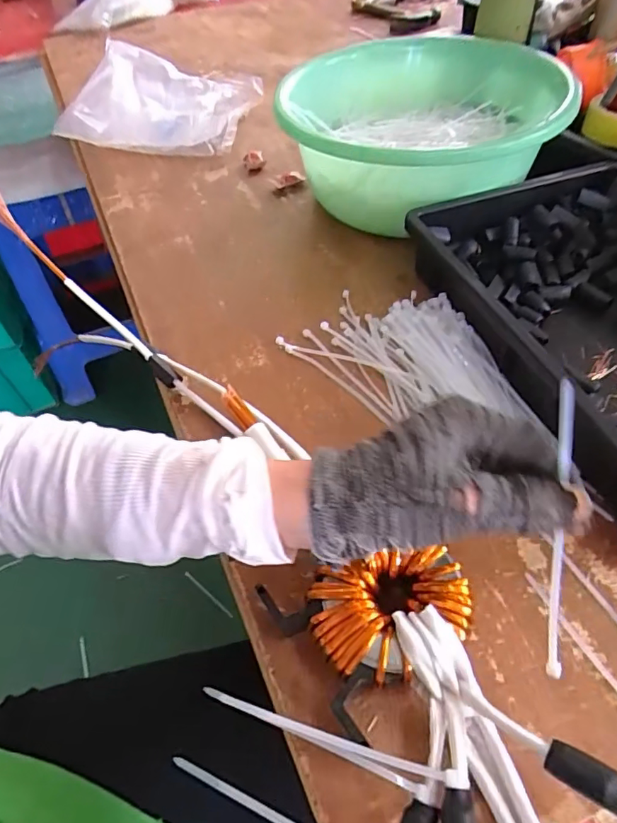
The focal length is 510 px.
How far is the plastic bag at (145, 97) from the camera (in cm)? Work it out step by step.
Edges: (53, 133), (261, 82)
Physical size ≈ 31.4 cm
Size in the image = sqrt((261 - 53)^2 + (133 - 82)^2) = 214 px
Distance = focal length * physical size / size in the image = 510 * 31.4 / 214 = 74.8 cm
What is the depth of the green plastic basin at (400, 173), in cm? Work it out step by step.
Edges: (272, 107), (579, 107)
Physical size ≈ 35.6 cm
Size in the image = 579 - 272 = 307 px
Distance = focal length * physical size / size in the image = 510 * 35.6 / 307 = 59.1 cm
